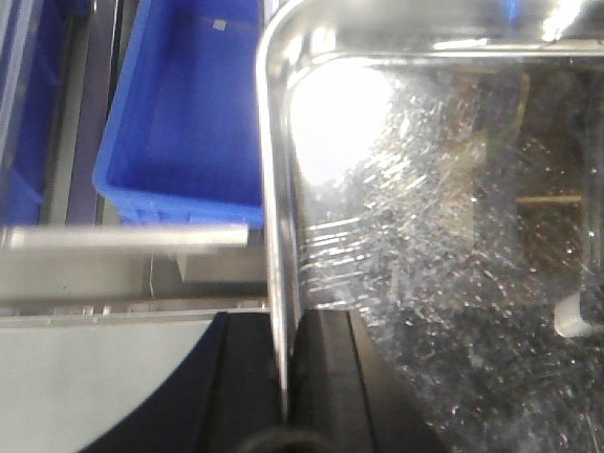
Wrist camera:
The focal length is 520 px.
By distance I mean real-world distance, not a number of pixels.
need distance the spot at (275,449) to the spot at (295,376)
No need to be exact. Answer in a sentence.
It comes to 2 cm.

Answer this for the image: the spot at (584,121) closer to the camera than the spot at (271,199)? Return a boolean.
False

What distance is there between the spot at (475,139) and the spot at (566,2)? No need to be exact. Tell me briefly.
About 5 cm.

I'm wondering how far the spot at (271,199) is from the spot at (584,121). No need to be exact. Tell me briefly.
Best guess: 12 cm.

